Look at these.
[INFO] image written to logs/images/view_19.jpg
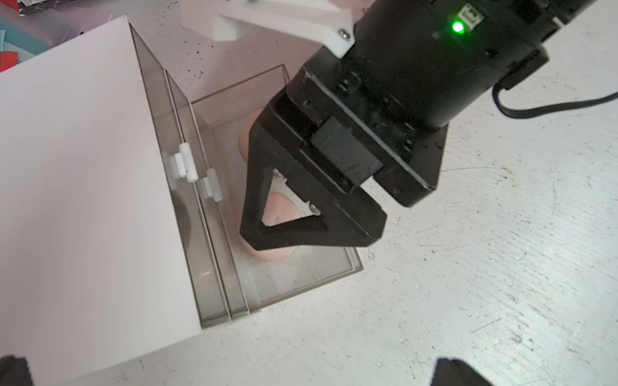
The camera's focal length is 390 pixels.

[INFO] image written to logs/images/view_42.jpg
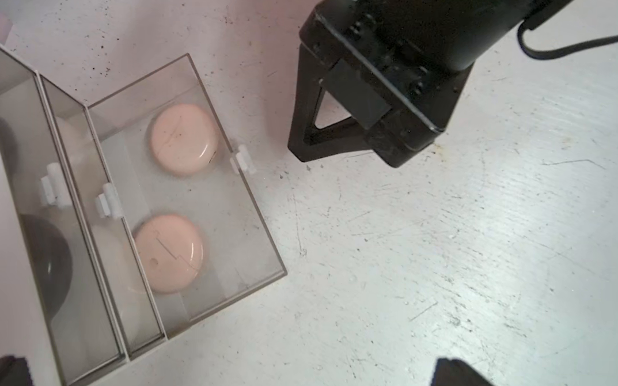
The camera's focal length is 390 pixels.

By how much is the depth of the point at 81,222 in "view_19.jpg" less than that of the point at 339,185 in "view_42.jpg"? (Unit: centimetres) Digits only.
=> 11.3
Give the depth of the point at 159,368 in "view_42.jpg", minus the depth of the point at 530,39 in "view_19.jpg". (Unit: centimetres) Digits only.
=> 11.1
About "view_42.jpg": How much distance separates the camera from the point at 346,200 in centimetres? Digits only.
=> 27.7
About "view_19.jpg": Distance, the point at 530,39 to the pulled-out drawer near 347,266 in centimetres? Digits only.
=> 18.9
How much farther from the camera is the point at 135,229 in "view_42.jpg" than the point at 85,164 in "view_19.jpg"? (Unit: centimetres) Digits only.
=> 10.0
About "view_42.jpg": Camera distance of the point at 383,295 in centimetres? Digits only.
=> 26.8
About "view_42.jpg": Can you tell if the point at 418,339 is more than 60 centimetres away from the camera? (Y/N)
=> N
